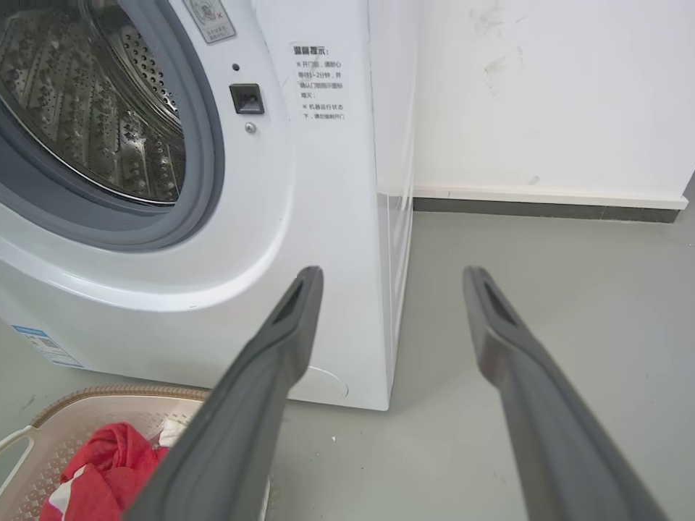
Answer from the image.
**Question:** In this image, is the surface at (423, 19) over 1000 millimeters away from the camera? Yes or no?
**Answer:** No.

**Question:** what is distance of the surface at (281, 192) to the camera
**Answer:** 32.5 centimeters.

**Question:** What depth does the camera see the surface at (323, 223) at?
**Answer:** 32.1 centimeters.

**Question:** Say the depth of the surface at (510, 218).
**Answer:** 91.8 centimeters.

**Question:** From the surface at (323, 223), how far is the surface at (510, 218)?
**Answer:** 75.7 centimeters.

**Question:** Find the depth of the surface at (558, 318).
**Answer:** 65.9 centimeters.

